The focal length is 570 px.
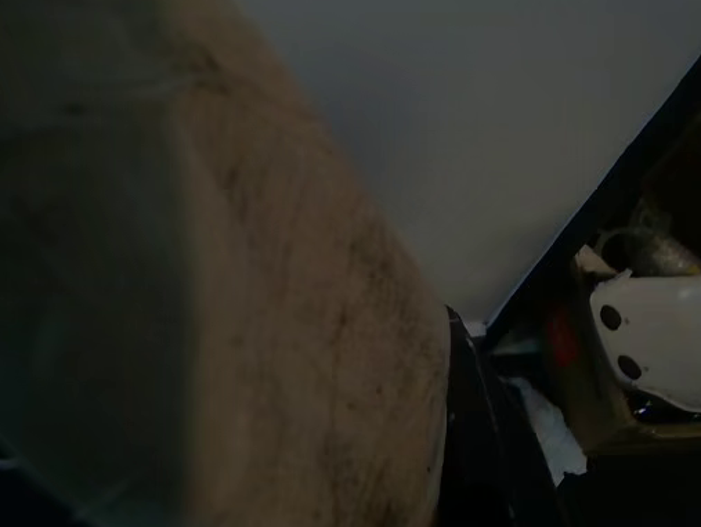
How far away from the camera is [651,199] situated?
3.136 feet

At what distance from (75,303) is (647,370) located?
69.3 cm

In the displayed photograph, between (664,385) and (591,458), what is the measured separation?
0.558ft

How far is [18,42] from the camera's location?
0.064 m

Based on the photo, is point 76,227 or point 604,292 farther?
point 604,292

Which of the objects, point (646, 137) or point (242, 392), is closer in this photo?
point (242, 392)

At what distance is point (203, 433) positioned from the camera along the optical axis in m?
0.063

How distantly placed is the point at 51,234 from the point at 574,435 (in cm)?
78.2

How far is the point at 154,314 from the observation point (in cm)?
6.4

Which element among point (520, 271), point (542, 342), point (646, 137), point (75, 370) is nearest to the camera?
point (75, 370)

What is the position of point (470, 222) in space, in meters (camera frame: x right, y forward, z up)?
(0.109, 0.513, 0.038)

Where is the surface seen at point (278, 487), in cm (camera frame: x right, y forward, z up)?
(-0.8, 6.6, -2.6)

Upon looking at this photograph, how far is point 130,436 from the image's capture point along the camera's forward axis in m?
0.060

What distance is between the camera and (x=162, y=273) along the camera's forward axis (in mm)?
65

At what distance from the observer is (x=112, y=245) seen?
0.204 feet

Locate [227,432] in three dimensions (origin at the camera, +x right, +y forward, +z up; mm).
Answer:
(-14, 65, -19)

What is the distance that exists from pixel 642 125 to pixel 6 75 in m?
0.437

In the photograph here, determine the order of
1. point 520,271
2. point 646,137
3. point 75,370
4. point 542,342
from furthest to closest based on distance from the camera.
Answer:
point 542,342, point 520,271, point 646,137, point 75,370

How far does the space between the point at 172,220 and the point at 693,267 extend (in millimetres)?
860

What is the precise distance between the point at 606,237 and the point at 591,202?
370 millimetres

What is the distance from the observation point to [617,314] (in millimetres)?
668

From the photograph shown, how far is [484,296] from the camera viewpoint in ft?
2.193

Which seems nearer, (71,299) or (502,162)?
(71,299)
